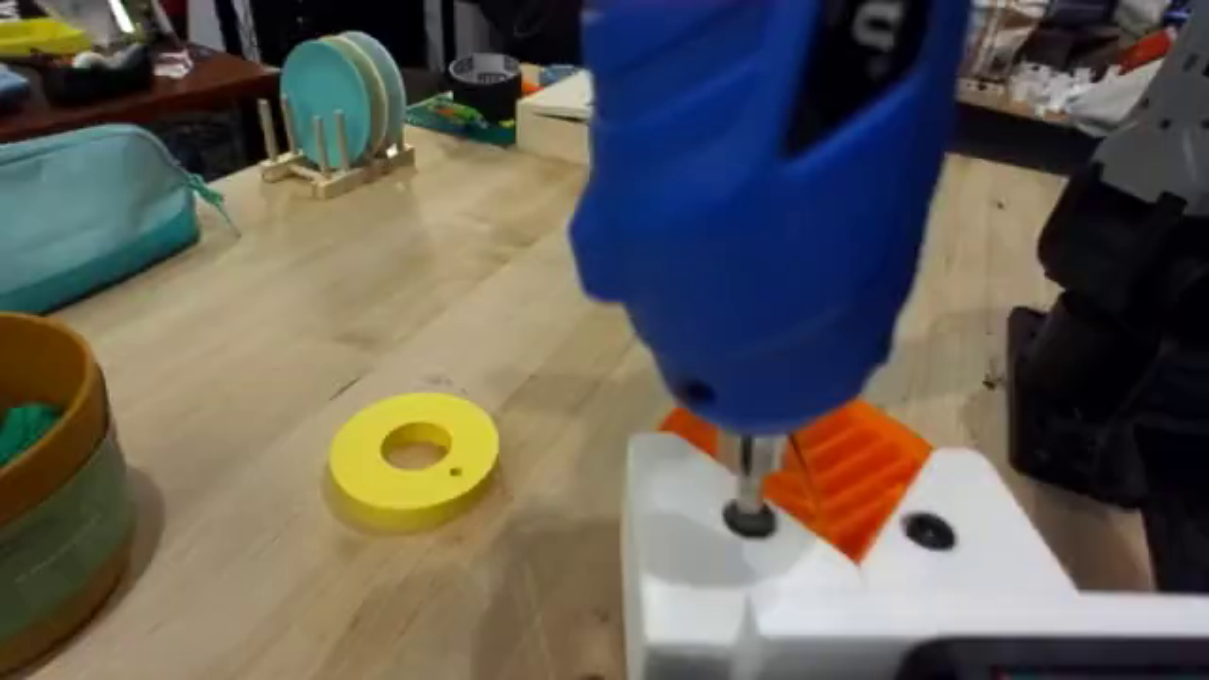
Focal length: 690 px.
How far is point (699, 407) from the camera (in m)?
0.122
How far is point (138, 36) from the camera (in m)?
1.313
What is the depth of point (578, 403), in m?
0.431
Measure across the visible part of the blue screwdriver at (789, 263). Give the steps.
Real size ≈ 5.5 cm
Edges: (573, 250), (916, 271)
Size in the image = sqrt((916 - 573)^2 + (271 - 250)^2) = 344 px
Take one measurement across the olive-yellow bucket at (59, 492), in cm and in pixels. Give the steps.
Real size ≈ 12.9 cm
Edges: (68, 329), (68, 639)
Size in the image = 639 - 329 = 310 px
